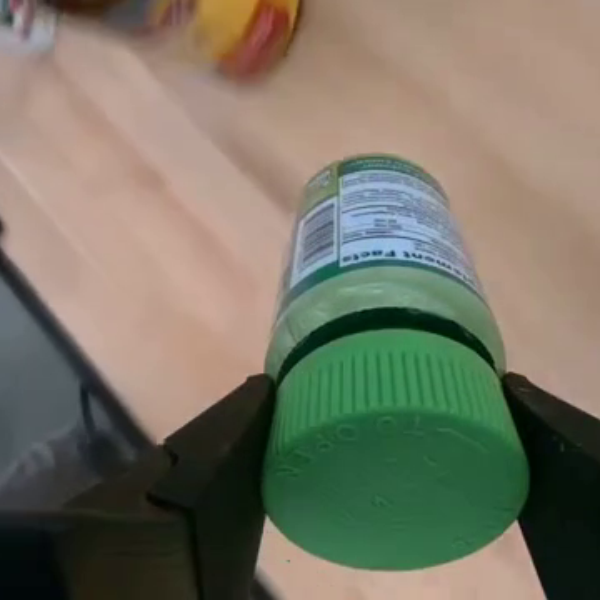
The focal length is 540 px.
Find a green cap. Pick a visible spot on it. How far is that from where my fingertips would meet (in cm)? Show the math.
Where the fingertips would meet: at (393, 397), depth ~ 10.9 cm
Green cap: at (397, 480), depth ~ 8.4 cm
Ahead = object depth - fingertip depth = 8.4 - 10.9 = -2.5 cm
Right of the fingertips ~ -0.2 cm
Down from the fingertips ~ 0.9 cm
Distance = sqrt(ahead**2 + right**2 + down**2) = sqrt((-2.5)**2 + (-0.2)**2 + 0.9**2) = 2.7 cm
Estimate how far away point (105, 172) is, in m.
0.380
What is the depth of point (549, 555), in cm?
8.3
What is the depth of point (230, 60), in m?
0.244
